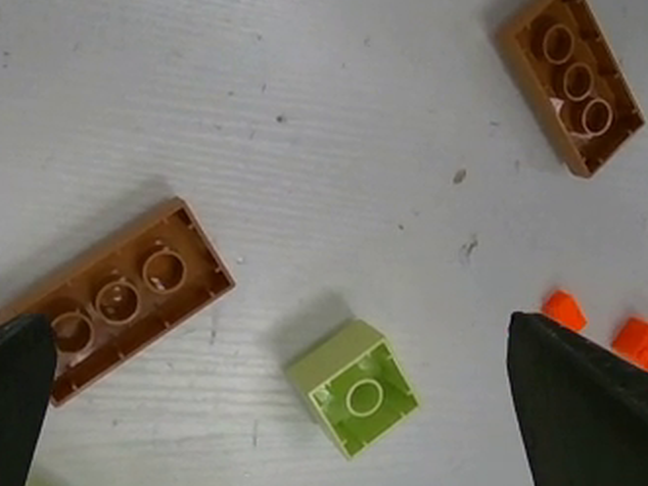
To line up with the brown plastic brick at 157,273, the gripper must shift left.
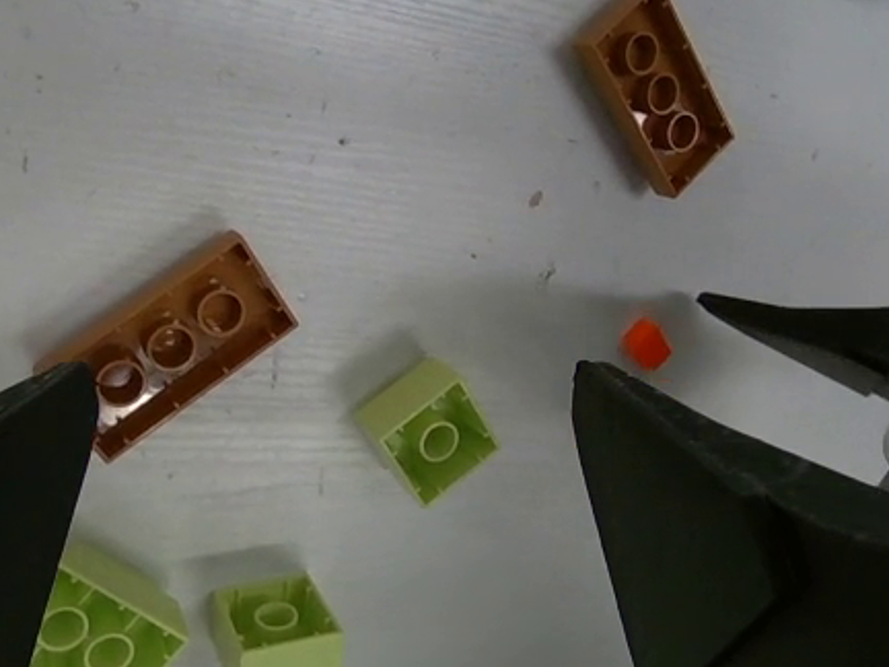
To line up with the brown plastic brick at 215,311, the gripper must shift left.
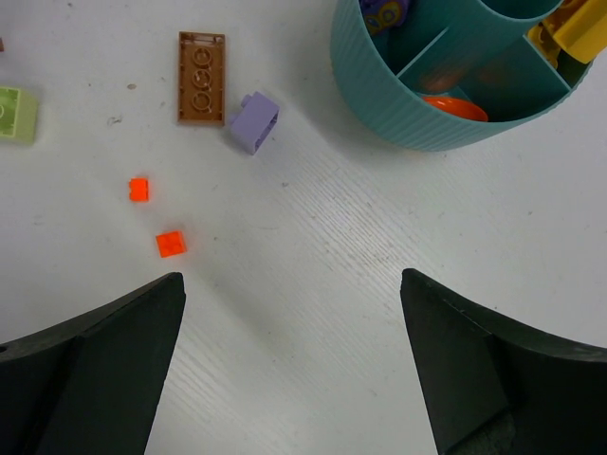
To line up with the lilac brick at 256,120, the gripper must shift left.
